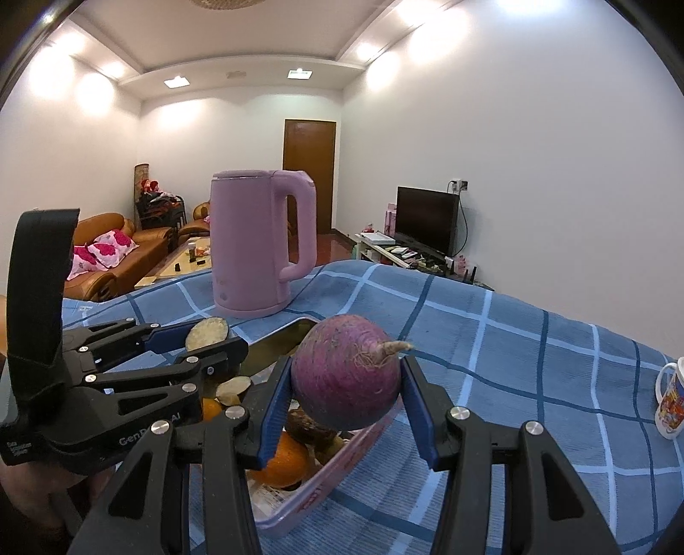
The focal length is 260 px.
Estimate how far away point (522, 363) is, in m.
0.293
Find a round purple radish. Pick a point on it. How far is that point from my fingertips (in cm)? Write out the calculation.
Where the fingertips would meet: at (347, 366), depth: about 12.9 cm
Round purple radish: at (346, 378), depth: about 9.1 cm
Ahead = object depth - fingertip depth = 9.1 - 12.9 = -3.8 cm
Right of the fingertips: about -0.1 cm
Down from the fingertips: about -0.6 cm
Total distance = sqrt(ahead^2 + right^2 + down^2) = sqrt((-3.8)^2 + (-0.1)^2 + (-0.6)^2) = 3.8 cm
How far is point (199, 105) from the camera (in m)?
2.952
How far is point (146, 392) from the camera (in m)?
0.087
